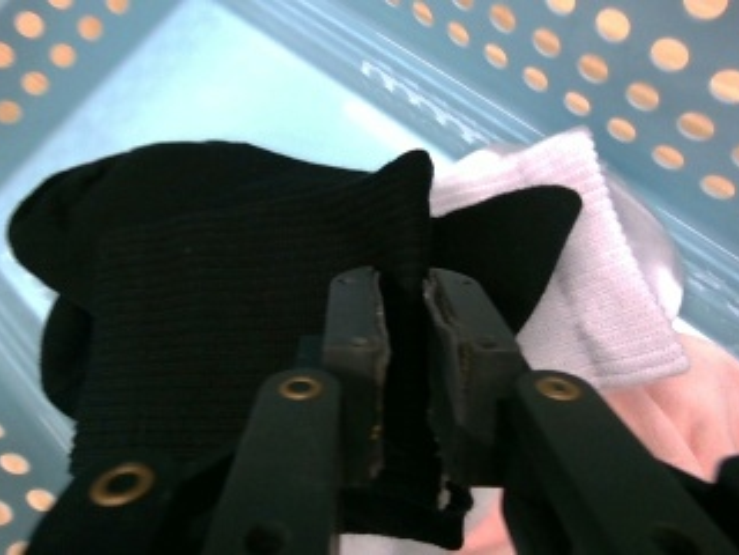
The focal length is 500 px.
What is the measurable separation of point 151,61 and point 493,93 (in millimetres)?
140

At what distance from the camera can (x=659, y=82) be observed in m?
0.13

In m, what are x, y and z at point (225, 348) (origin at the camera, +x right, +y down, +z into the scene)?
(-0.033, 0.016, 0.115)

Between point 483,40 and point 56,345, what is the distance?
0.17 metres

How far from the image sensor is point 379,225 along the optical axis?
113 millimetres

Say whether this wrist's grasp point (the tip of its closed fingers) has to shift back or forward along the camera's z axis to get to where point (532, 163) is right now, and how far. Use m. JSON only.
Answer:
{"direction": "forward", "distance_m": 0.029}

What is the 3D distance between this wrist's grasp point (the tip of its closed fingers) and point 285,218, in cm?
3.7

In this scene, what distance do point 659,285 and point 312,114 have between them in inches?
5.11

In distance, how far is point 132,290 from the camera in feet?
0.43

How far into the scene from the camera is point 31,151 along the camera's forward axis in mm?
200

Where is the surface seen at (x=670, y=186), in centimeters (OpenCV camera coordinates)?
(9.0, -2.7, 15.1)

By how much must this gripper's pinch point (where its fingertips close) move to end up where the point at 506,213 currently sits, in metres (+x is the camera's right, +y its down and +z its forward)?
(0.026, -0.021, 0.007)

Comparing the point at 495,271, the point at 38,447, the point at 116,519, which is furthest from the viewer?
the point at 38,447

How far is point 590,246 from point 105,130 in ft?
0.61

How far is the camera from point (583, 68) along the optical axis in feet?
0.46

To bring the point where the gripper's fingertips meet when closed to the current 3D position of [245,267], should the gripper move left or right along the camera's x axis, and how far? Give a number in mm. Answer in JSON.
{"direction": "left", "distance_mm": 36}

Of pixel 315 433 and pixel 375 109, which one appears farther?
pixel 375 109

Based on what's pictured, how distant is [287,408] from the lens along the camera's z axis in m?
0.07

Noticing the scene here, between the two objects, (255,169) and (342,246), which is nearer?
(342,246)

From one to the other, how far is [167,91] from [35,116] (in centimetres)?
5.1

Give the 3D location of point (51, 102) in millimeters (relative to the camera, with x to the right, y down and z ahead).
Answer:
(-126, -69, 195)

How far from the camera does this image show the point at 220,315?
119 millimetres

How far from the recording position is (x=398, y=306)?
10.2 cm

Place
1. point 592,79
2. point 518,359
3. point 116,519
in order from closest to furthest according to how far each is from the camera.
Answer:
point 116,519, point 518,359, point 592,79

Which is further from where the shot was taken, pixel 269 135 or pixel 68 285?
pixel 269 135

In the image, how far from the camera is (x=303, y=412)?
0.214 ft

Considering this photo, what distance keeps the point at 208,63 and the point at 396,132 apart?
8.5 centimetres
